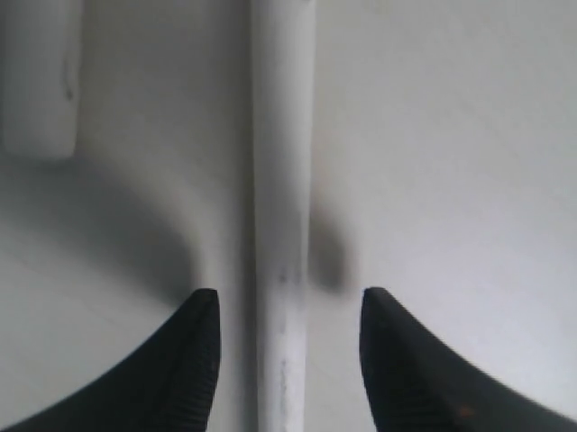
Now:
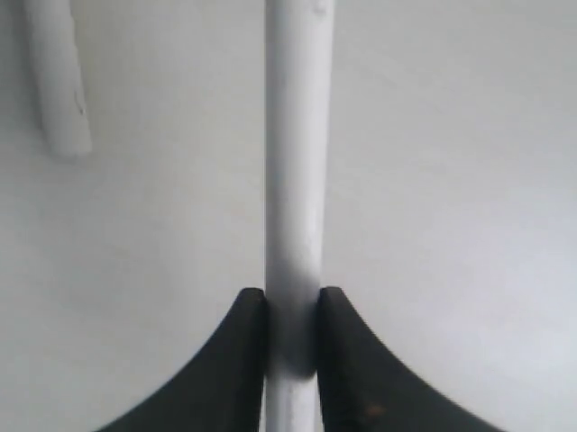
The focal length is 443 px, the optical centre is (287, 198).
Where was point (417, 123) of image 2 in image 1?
[547, 245]
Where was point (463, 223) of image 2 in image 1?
[546, 374]
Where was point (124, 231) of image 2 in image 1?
[97, 281]
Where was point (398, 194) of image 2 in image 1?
[484, 324]
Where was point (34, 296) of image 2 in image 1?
out of view
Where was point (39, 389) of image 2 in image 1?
out of view
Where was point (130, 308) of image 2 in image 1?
[78, 376]
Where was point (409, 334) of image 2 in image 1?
out of view
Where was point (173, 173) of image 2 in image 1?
[191, 223]
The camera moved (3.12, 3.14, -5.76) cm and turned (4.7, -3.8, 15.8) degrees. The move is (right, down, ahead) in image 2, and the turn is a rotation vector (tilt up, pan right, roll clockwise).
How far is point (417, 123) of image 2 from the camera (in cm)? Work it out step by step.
Match in image 1: (547, 245)
Lens distortion: small
Without the rotation = (547, 245) rotated by (-4.7, 3.8, -15.8) degrees = (598, 204)
Parallax in x = 598 - 417 = 181 px
Pixels from centre = 598 - 287 = 311 px
Depth = (focal length · move right - pixels from centre · move ahead) / parallax = (443 · 3.12 - 311 · (-5.76)) / 181 = (1382.16 - (-1791.36)) / 181 = 3173.52 / 181 = 17.5 cm
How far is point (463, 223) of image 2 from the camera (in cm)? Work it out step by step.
Match in image 1: (546, 374)
Lens distortion: small
Without the rotation = (546, 374) rotated by (-4.7, 3.8, -15.8) degrees = (643, 338)
Parallax in x = 643 - 463 = 180 px
Pixels from centre = 643 - 287 = 356 px
Depth = (focal length · move right - pixels from centre · move ahead) / parallax = (443 · 3.12 - 356 · (-5.76)) / 180 = (1382.16 - (-2050.56)) / 180 = 3432.72 / 180 = 19.1 cm
